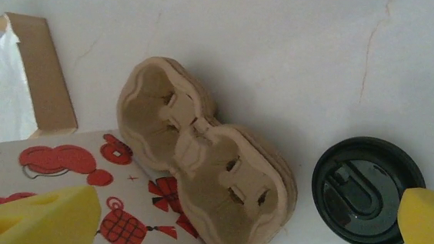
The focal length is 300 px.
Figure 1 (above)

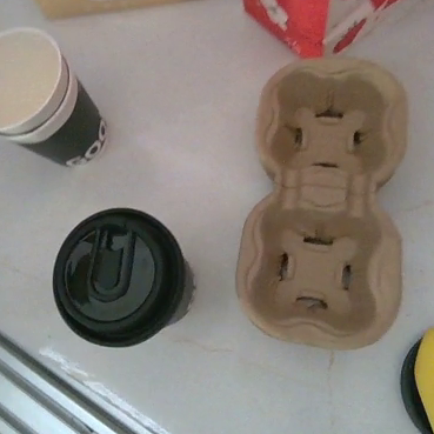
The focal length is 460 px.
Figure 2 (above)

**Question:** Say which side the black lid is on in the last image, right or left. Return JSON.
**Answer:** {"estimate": "left"}

